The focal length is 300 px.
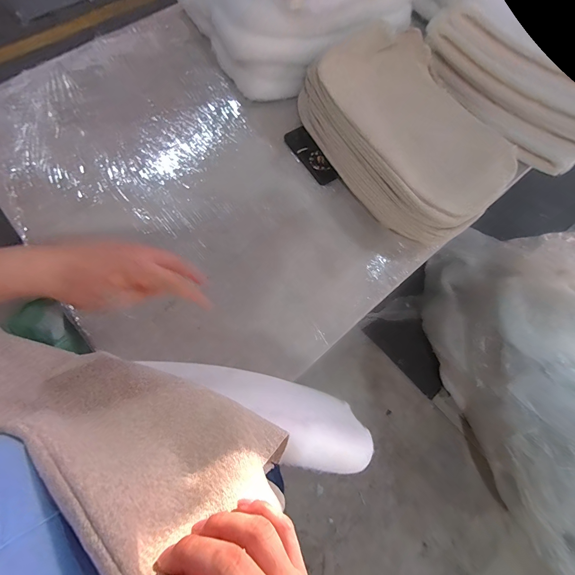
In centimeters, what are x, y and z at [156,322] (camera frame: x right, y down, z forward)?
(-25.8, 6.9, 59.6)

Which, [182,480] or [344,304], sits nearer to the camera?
[182,480]

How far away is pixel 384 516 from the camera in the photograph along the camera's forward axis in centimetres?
115.3

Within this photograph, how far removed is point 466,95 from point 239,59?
0.527 meters

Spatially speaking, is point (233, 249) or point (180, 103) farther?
point (180, 103)

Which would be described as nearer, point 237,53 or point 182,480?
point 182,480

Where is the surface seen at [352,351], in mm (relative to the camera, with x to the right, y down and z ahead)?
(298, 294, 1384)

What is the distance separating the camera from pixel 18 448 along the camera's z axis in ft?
0.680

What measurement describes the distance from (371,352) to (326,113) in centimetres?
103.8

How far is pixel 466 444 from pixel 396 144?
1.229 metres

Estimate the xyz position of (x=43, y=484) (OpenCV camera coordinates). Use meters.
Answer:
(-0.164, 0.132, 0.203)

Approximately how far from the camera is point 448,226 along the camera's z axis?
1.962 feet

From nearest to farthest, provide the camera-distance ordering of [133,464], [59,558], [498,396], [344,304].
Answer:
[59,558] < [133,464] < [344,304] < [498,396]

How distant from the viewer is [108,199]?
679mm

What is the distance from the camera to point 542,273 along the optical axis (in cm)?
89.8

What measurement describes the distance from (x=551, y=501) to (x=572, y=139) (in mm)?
948

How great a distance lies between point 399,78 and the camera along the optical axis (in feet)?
2.153

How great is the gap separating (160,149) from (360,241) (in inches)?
20.48

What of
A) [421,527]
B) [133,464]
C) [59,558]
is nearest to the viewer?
[59,558]

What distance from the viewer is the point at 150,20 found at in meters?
0.852

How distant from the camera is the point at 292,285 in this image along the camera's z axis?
2.119ft

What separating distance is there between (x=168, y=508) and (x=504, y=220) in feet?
6.737

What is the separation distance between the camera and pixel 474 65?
2.160 feet
